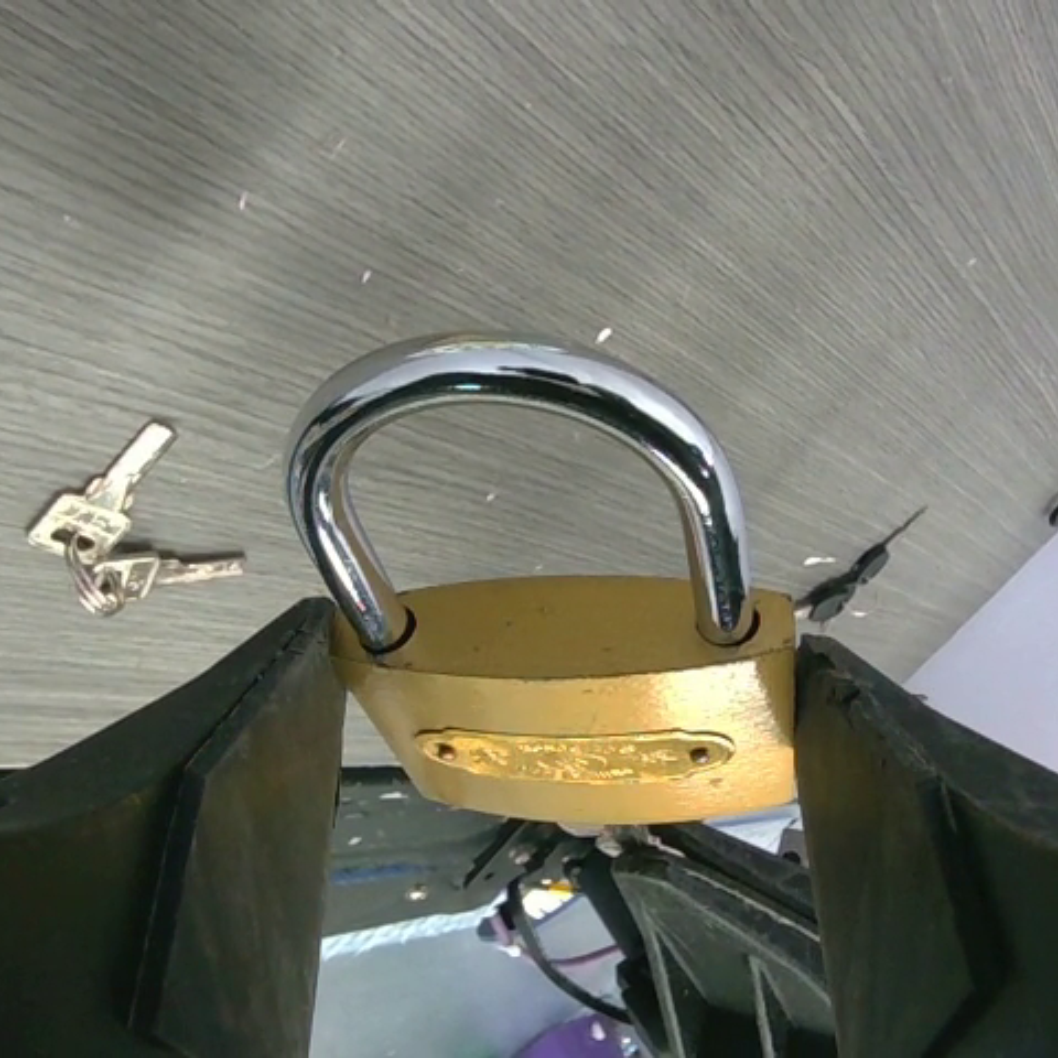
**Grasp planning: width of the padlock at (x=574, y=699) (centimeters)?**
5.8 centimeters

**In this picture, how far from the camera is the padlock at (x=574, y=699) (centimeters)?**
13.5 centimeters

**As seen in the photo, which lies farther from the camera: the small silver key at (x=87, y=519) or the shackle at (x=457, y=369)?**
the small silver key

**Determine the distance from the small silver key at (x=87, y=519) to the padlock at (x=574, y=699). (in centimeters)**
14.7 centimeters

